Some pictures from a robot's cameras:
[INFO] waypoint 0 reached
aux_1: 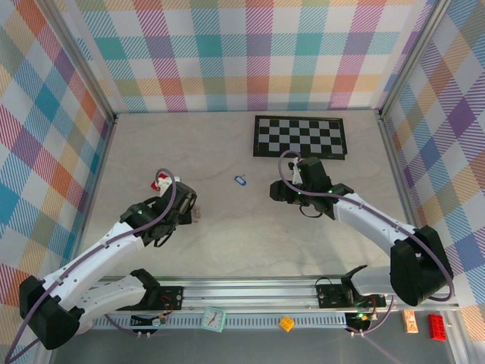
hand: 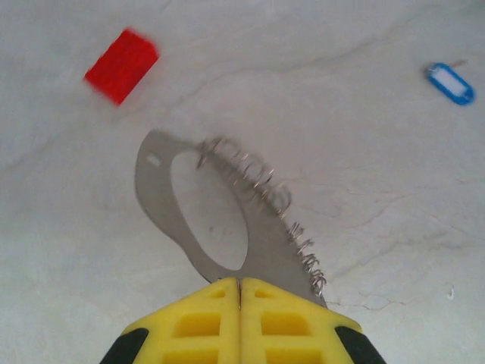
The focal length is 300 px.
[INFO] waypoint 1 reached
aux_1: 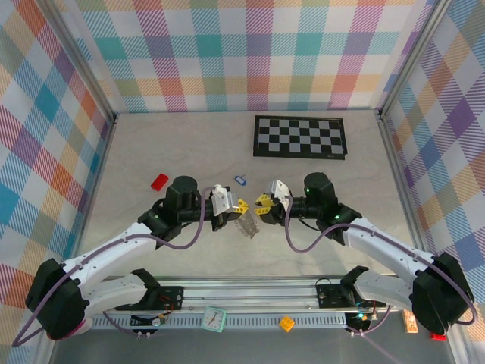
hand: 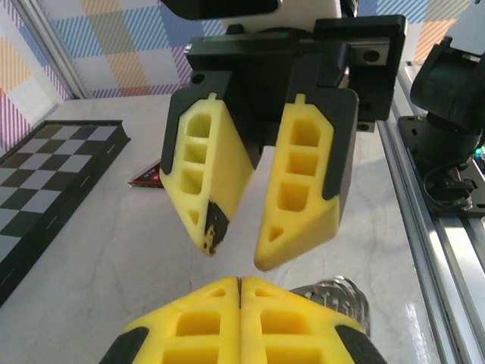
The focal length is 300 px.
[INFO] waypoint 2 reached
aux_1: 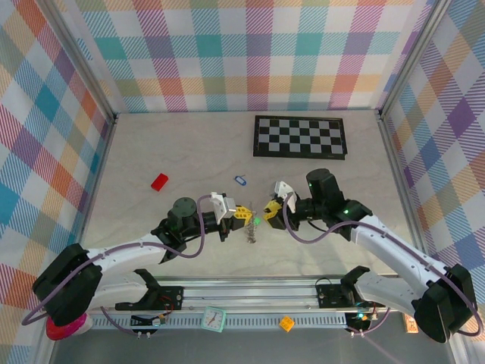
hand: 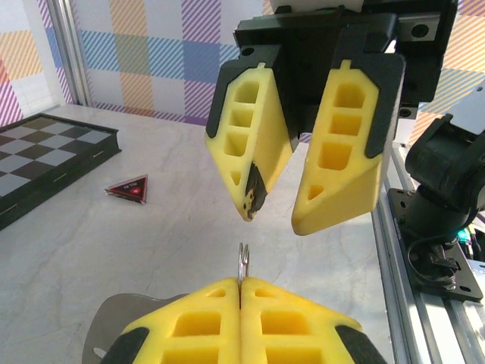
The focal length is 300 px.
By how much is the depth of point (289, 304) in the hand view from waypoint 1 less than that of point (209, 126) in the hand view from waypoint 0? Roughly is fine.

19 cm.

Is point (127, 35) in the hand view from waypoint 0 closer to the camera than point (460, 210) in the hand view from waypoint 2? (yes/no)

Yes.

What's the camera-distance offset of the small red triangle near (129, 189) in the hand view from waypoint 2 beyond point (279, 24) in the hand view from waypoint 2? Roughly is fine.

30 cm.

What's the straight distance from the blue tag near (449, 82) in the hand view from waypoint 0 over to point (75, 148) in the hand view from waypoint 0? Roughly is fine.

34 cm.

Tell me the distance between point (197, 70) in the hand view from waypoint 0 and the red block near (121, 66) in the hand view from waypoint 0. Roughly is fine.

7 cm.

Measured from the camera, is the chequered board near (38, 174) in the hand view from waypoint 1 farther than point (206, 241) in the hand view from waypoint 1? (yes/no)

Yes.

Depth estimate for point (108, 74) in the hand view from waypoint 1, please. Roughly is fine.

76 cm.

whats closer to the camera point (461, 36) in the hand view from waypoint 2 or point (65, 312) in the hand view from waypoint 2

Point (65, 312) in the hand view from waypoint 2.

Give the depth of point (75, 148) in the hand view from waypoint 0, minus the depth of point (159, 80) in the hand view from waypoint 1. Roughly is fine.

-49 cm.

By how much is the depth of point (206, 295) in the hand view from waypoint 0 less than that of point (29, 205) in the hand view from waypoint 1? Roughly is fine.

33 cm.

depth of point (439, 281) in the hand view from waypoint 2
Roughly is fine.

32 cm.

